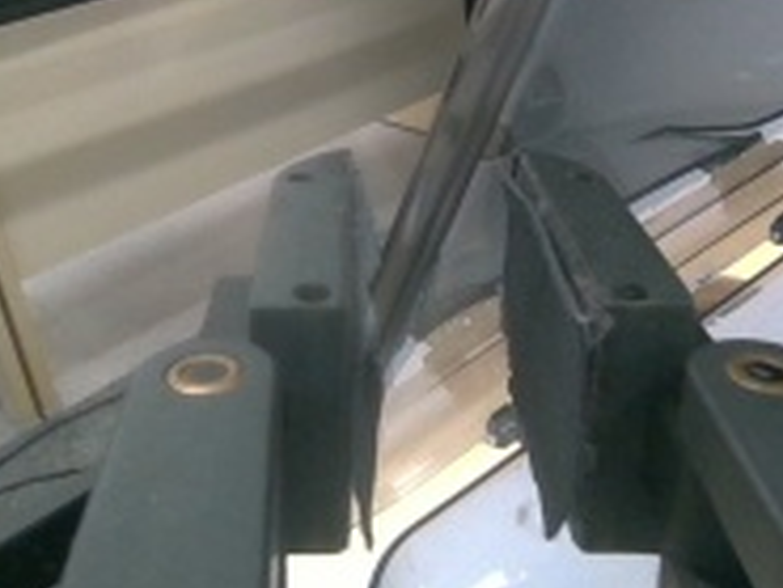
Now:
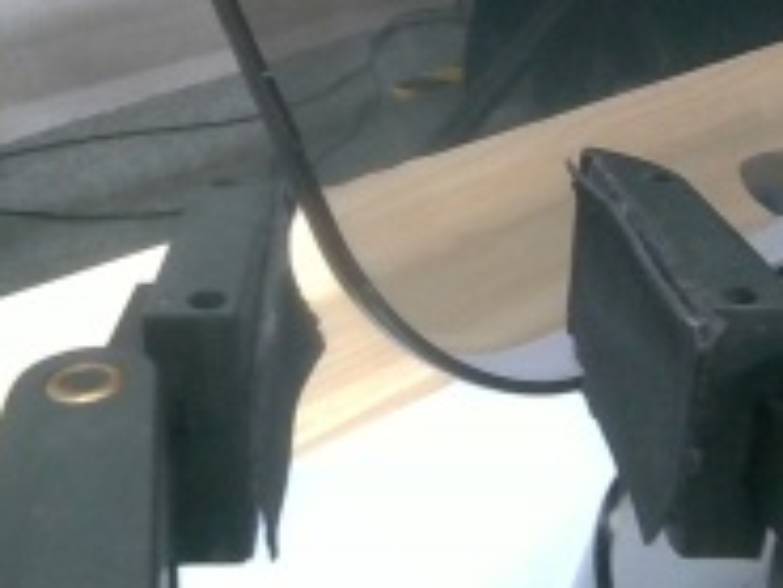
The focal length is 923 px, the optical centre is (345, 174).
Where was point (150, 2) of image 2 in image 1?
[186, 240]
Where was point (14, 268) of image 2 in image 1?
hidden
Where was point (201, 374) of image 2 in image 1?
on the gripper
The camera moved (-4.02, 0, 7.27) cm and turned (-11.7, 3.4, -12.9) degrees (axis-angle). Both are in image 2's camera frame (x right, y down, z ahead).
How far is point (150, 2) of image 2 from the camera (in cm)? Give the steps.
In image 1: (186, 240)
Lens distortion: small
Without the rotation = (186, 240) rotated by (11.7, -3.4, 12.9) degrees = (138, 7)
Parallax in x = 138 - 150 = -12 px
Pixels from centre = 138 - 345 = -207 px
Depth = (focal length * move right - pixels from centre * move ahead) / parallax = (923 * (-4.02) - (-207) * 7.27) / (-12) = (-3710.46 - (-1504.89)) / (-12) = -2205.57 / (-12) = 183.8 cm
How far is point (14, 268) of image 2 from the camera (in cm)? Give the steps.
In image 1: hidden, so can't triangulate
Depth by eye: about 122.1 cm
